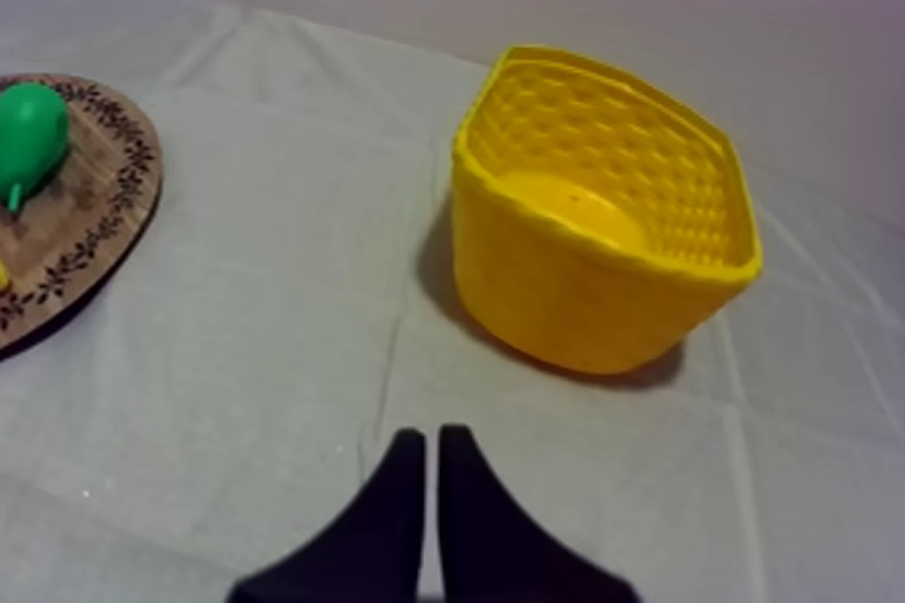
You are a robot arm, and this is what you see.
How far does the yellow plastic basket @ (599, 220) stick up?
Around 100 mm.
